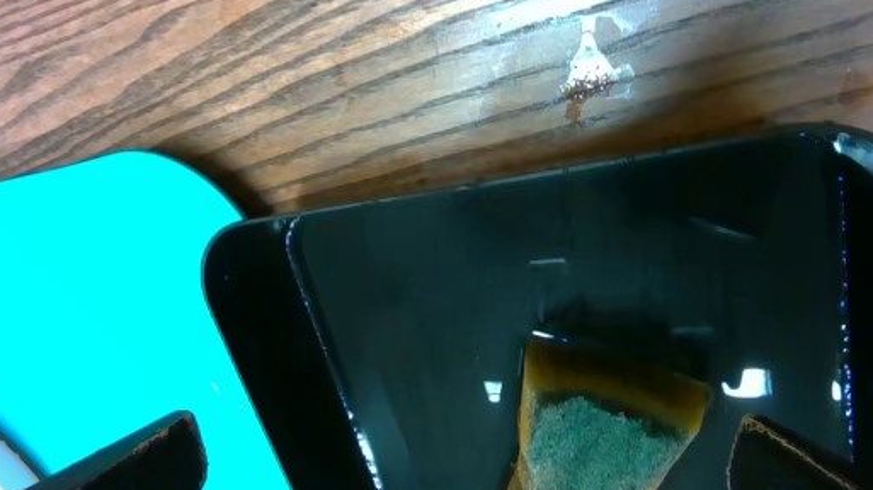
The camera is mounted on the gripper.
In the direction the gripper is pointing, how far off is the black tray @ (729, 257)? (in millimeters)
~69 mm
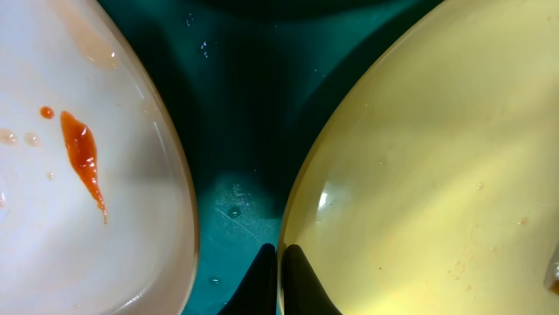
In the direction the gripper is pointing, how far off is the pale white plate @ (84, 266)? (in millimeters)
~10 mm
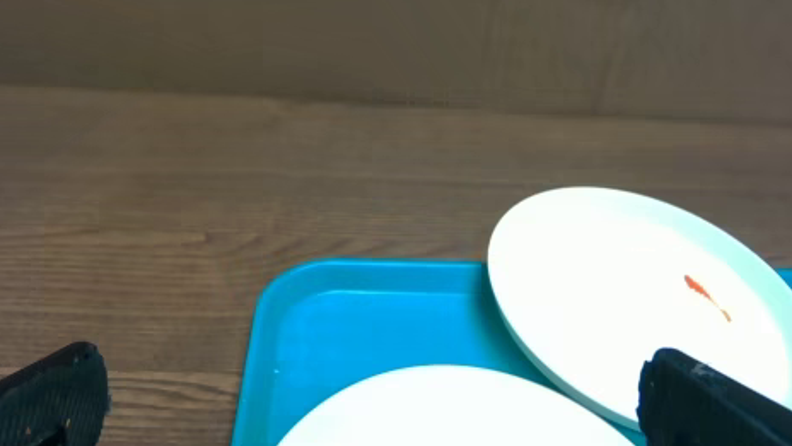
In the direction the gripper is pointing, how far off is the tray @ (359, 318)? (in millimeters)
~188 mm
